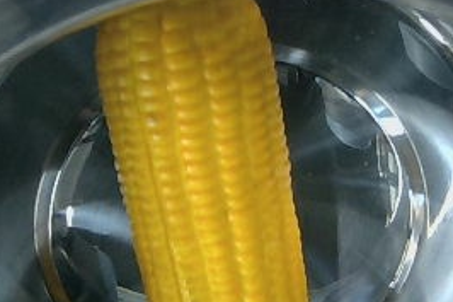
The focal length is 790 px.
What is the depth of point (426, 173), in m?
0.27
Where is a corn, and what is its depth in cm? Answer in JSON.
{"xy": [188, 77], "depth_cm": 19.8}
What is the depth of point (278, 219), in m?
0.22
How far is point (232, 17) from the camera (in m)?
0.20
